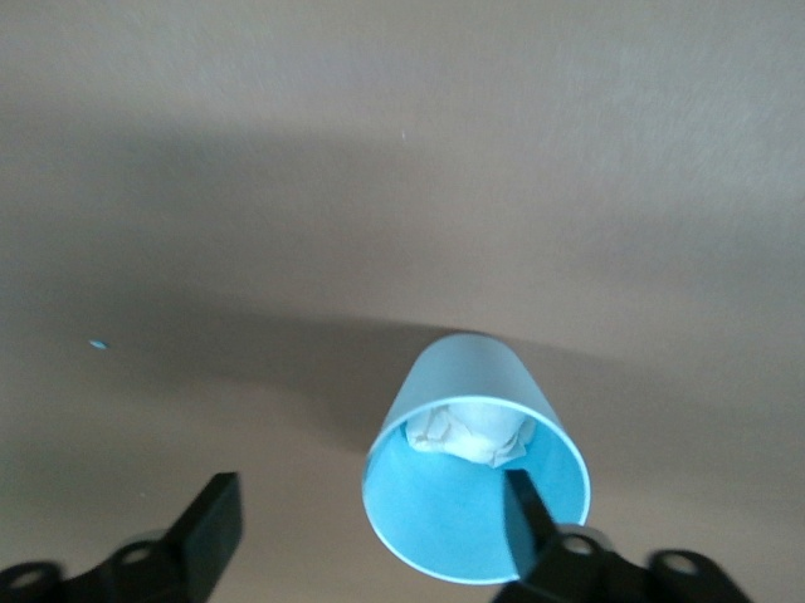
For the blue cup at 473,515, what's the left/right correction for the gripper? Right: 39 mm
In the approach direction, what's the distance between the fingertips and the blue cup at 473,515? 30 mm
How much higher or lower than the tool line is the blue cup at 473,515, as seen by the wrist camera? Down: 30 mm
